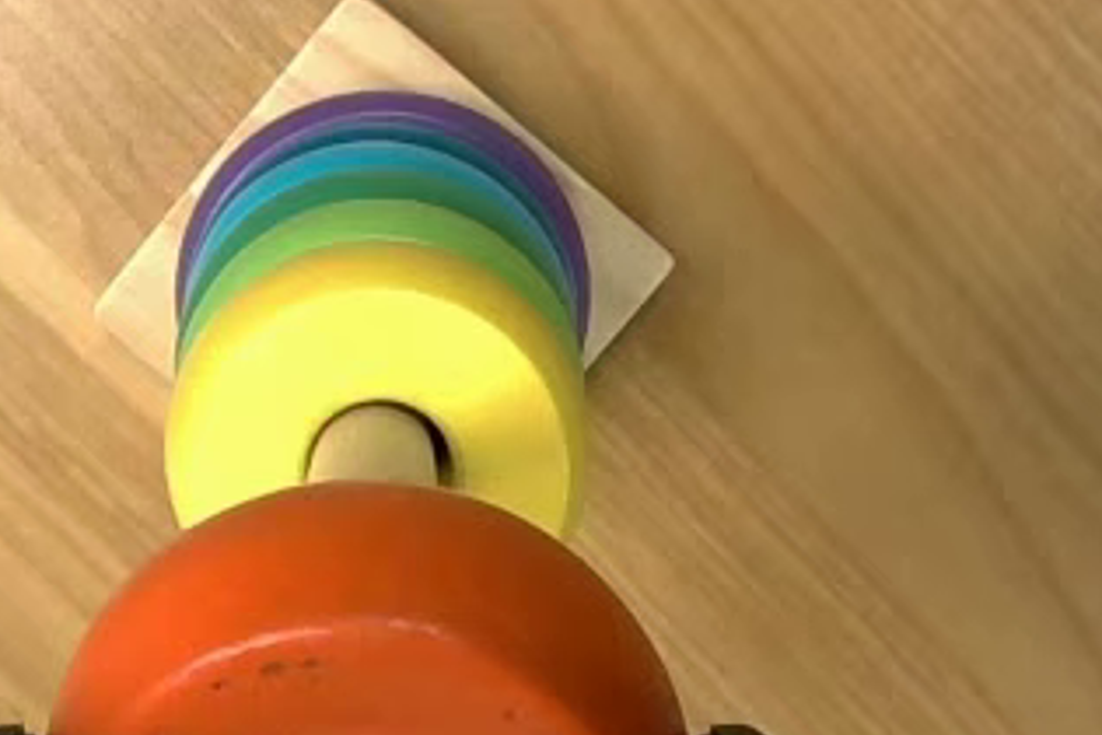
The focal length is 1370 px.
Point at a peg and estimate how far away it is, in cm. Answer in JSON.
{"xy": [379, 449], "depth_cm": 14.3}
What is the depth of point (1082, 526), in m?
0.299
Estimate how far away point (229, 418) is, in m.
0.153
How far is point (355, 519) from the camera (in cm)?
9.1
